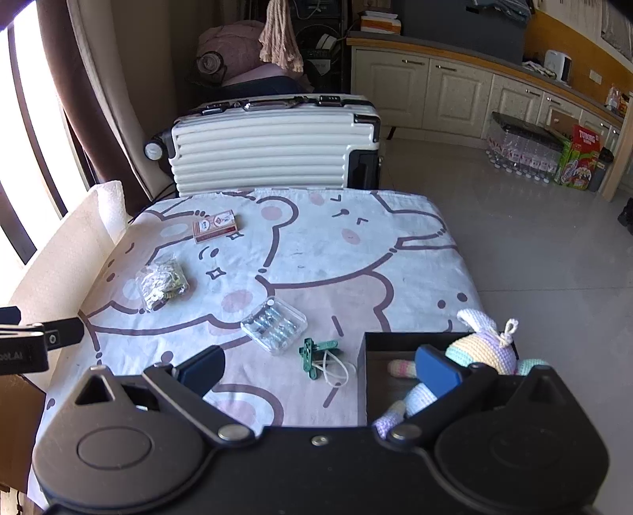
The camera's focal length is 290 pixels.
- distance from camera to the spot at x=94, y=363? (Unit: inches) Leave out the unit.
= 13.9
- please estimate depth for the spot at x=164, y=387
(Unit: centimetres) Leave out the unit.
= 6.9
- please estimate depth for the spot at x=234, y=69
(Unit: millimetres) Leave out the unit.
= 655
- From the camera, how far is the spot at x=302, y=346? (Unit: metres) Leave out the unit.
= 0.386
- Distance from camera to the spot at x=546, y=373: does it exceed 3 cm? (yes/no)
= Yes.
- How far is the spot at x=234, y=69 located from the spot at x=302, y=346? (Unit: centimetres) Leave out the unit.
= 75.5
